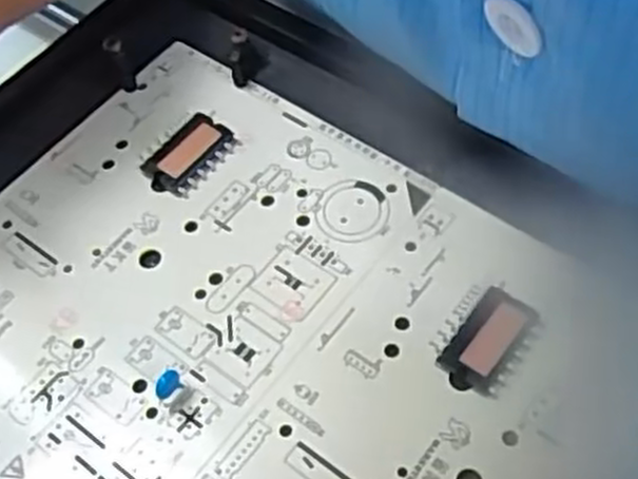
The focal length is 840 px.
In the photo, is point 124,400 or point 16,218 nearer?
point 124,400

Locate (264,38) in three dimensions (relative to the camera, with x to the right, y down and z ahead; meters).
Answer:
(-0.022, -0.083, 0.345)

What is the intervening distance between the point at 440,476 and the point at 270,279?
0.087 metres

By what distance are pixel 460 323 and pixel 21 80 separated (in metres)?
0.198

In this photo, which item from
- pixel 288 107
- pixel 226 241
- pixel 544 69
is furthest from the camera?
pixel 288 107

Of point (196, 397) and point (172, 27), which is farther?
point (172, 27)

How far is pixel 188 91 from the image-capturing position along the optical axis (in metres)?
0.338

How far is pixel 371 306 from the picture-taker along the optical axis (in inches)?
10.93

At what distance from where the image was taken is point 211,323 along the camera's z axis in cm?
28.0

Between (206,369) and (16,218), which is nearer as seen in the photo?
(206,369)

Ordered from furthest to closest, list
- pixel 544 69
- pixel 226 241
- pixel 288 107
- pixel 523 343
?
pixel 288 107
pixel 226 241
pixel 523 343
pixel 544 69

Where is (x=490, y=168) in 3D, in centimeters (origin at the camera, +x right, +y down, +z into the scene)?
(6.4, -2.6, 30.9)

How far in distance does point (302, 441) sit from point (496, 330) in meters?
0.070

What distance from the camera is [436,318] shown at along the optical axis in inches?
10.73

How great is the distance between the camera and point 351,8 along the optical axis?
282 millimetres

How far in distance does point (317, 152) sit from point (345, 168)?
0.52 inches

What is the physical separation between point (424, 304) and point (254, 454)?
0.239 ft

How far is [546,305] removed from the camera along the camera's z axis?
26.6 centimetres

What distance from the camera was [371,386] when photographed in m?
0.263

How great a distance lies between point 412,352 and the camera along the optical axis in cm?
26.7

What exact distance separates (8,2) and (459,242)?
165mm

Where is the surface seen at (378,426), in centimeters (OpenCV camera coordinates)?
(1.8, 5.7, 25.5)

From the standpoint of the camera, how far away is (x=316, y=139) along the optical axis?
0.317 m
